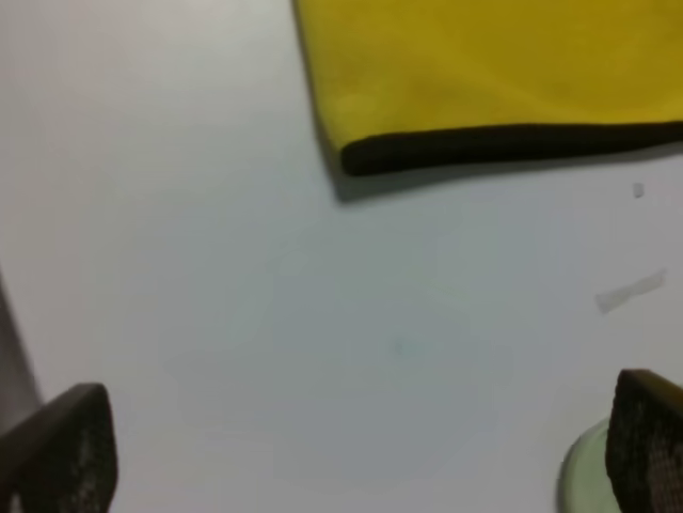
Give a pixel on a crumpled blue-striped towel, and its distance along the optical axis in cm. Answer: I'd need a view that shows the crumpled blue-striped towel, and this one doesn't.
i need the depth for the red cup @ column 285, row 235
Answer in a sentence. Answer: I can't answer that: there isn't a red cup in the photo.
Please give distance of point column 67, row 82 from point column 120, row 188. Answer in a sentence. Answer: The distance separating point column 67, row 82 and point column 120, row 188 is roughly 4.8 cm.
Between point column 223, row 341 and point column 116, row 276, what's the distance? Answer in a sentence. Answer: The actual distance between point column 223, row 341 and point column 116, row 276 is close to 5.2 cm.
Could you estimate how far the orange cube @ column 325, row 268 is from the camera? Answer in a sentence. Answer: I can't tell, because I don't see any orange cube.
